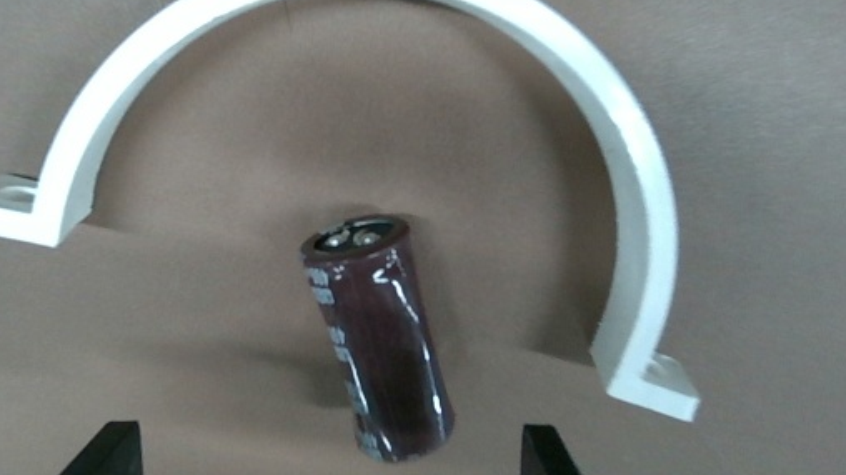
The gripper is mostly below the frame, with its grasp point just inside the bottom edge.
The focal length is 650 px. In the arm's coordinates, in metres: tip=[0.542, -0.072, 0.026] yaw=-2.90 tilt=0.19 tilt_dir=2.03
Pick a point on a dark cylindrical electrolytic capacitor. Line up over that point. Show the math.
Dark cylindrical electrolytic capacitor: pixel (360, 262)
Spot straight below the gripper: (333, 389)
Offset right in the image ~ 0.008 m
Offset up in the image ~ 0.050 m
Image right, in the arm's axes = (cos(yaw), sin(yaw)) = (cos(-2.90), sin(-2.90)) = (-0.971, -0.239)
Image up, in the arm's axes = (-sin(yaw), cos(yaw)) = (0.239, -0.971)
Move = offset right * image right + offset up * image up = 0.008 * (-0.971, -0.239) + 0.050 * (0.239, -0.971) = (0.004, -0.050) m
Target = tip + move = (0.542, -0.072) + (0.004, -0.050) = (0.546, -0.122) m
Distance to move = sqrt(0.004**2 + (-0.050)**2) = 0.050 m
Lined up before moving (within 0.02 m)? 0.050 >= 0.02, so no
